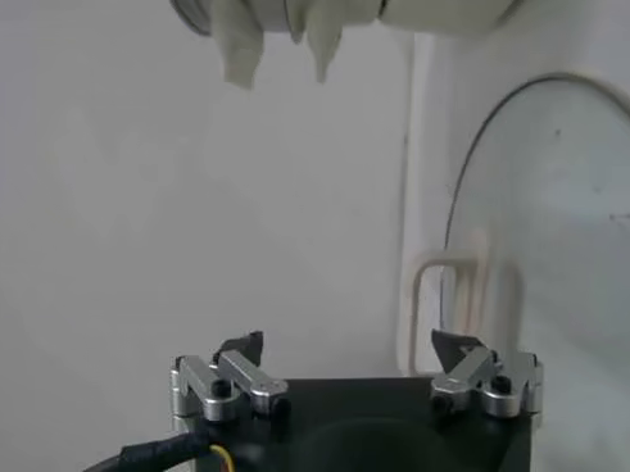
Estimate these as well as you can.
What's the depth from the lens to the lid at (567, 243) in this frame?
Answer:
From the lens, the lid at (567, 243) is about 21.4cm away.
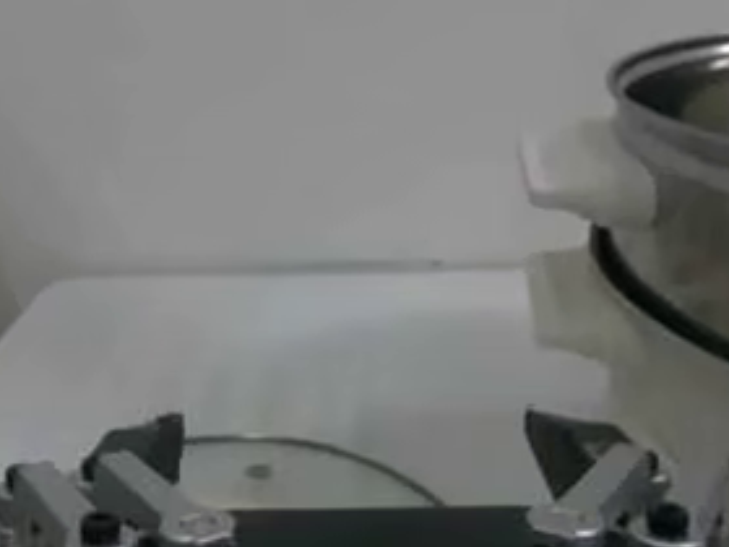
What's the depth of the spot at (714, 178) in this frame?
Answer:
From the lens, the spot at (714, 178) is about 27.9cm away.
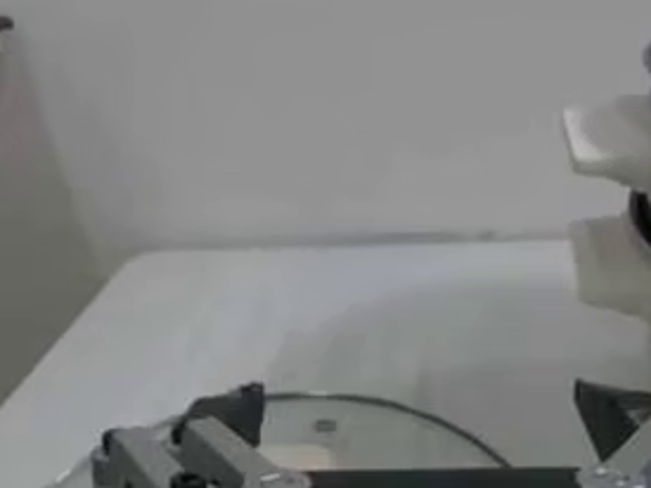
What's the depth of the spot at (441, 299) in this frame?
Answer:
From the lens, the spot at (441, 299) is about 60.7cm away.
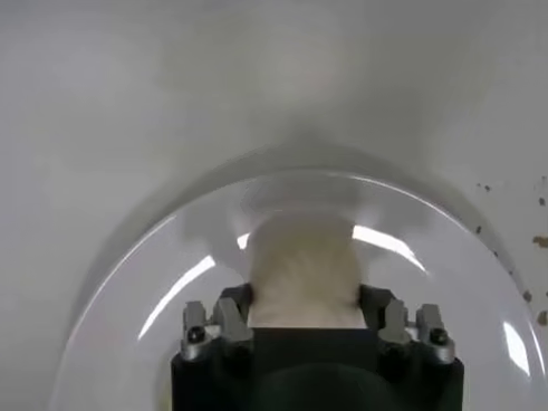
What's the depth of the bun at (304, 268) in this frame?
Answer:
From the lens, the bun at (304, 268) is about 22.9cm away.
